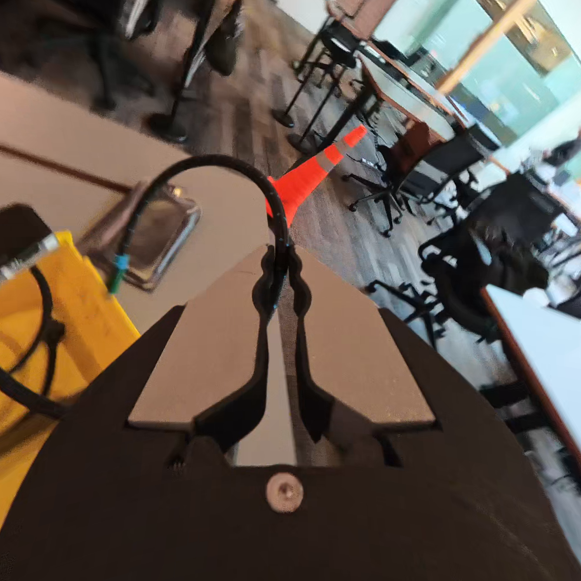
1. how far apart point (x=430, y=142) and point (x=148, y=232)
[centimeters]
Approx. 241.8 cm
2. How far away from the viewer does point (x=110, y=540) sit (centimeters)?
Approx. 4.5 cm
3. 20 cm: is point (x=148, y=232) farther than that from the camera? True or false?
True
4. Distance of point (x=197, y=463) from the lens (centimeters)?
Approx. 5.7 cm
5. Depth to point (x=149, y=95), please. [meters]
Approx. 1.939 m
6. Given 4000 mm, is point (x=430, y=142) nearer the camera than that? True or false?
True
